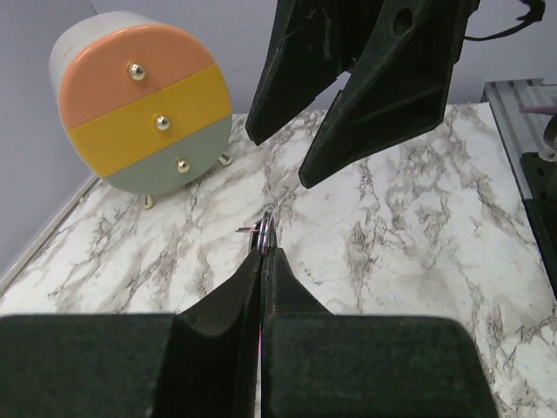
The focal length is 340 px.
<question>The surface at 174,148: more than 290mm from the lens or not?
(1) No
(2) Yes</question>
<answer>2</answer>
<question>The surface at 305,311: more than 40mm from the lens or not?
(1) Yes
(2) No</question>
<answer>1</answer>
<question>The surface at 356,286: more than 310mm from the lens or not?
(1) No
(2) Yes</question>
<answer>2</answer>
